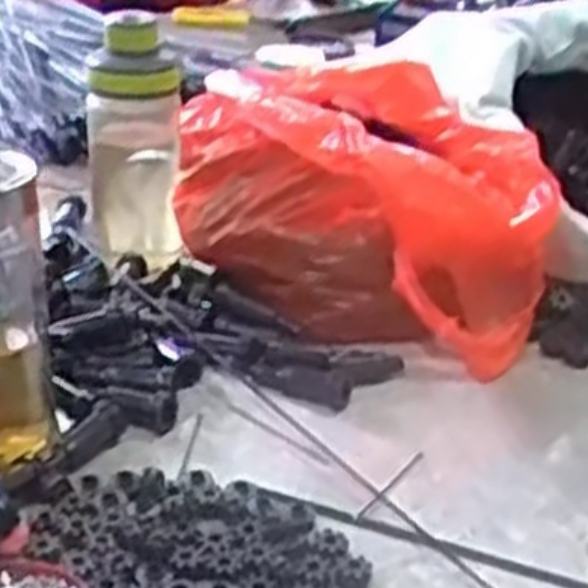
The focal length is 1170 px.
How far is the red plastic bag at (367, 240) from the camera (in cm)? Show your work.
Edges: (173, 205), (561, 205)
True size ≈ 29.6 cm
Size in the image = 561 − 173 = 388 px
Distance = focal length × true size ÷ size in the image = 1170 × 29.6 ÷ 388 = 89.3 cm
